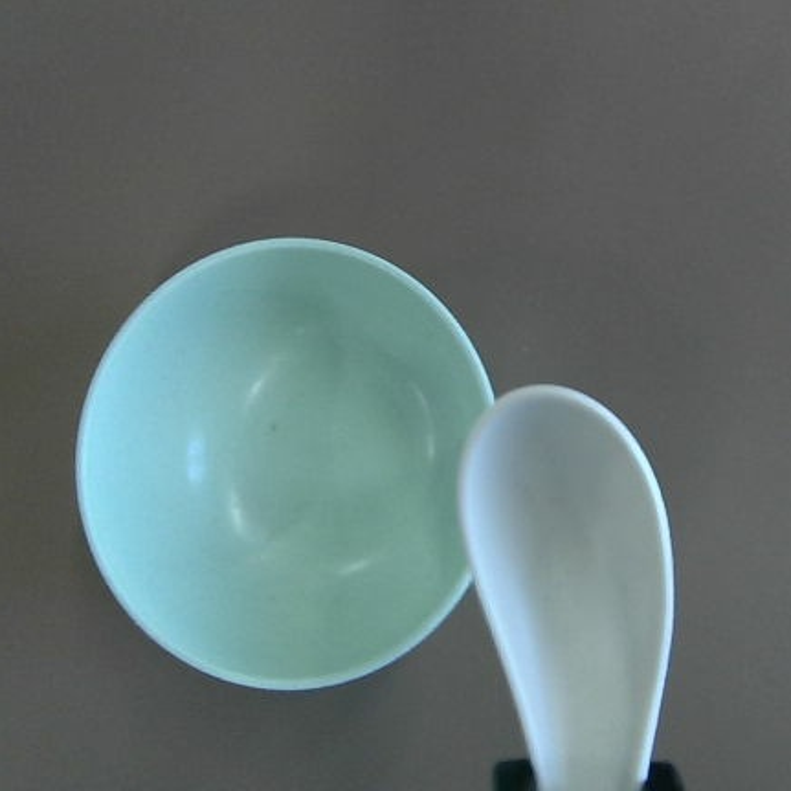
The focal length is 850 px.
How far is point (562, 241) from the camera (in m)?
0.302
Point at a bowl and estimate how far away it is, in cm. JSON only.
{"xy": [279, 413], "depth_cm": 30.0}
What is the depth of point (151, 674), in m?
0.305
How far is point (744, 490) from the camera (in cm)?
28.5
